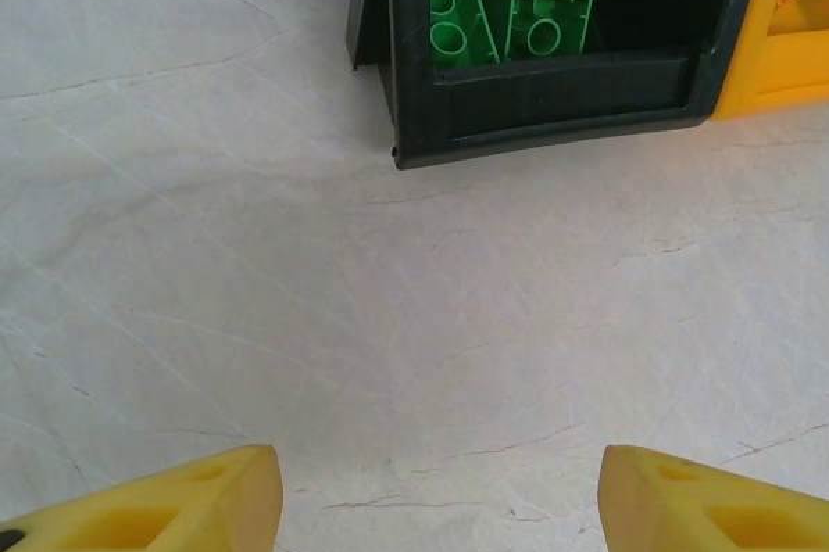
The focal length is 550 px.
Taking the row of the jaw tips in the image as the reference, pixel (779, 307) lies above it.
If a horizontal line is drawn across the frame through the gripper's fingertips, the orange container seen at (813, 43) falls above it.
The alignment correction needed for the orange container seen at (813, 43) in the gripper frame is 14 cm to the right and 6 cm up.
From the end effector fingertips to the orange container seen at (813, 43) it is 21 cm.
